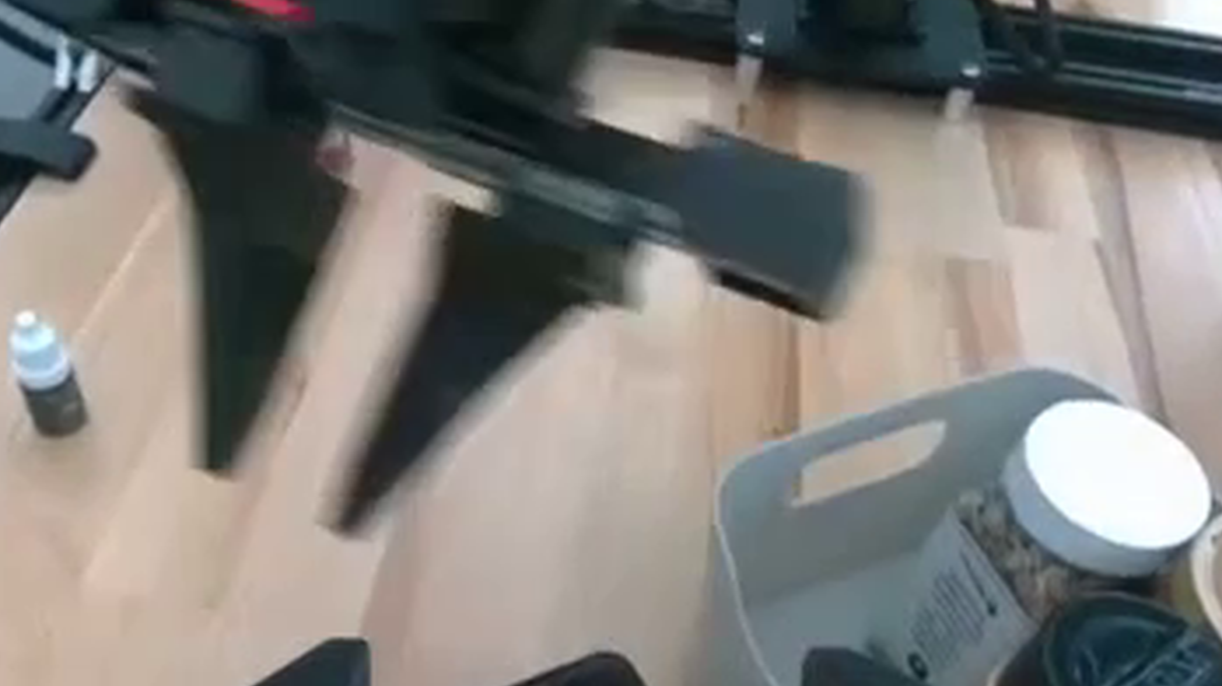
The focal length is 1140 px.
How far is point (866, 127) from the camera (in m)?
0.56
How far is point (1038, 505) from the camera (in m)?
0.27
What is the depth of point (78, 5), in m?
0.22
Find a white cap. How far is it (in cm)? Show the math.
Position in the image: (1108, 484)
Endpoints: (1037, 419), (1170, 552)
Apparent size = √((1170 − 1037)² + (552 − 419)²) = 188 px
True size ≈ 4.3 cm
Depth = focal length × true size / apparent size = 1140 × 4.3 / 188 = 26.1 cm
